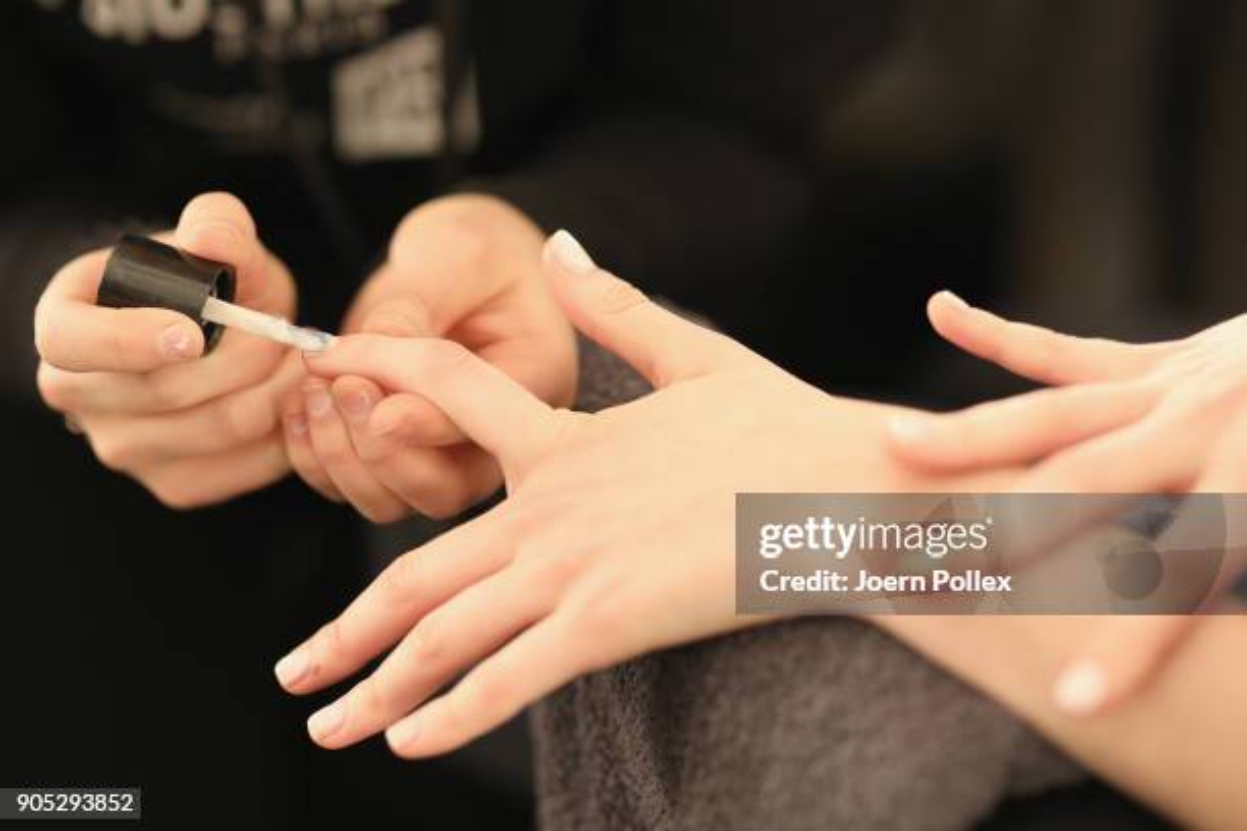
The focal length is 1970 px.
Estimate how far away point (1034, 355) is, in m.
0.564
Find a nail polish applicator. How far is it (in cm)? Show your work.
Position in the image: (192, 294)
Opposite edges: (109, 261), (327, 345)
Size in the image = √((327 - 109)² + (345 - 261)²) = 234 px
True size ≈ 6.5 cm
Distance = focal length · true size / size in the image = 1970 · 6.5 / 234 = 54.7 cm
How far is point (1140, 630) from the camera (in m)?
0.485
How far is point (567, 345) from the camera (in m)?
0.622
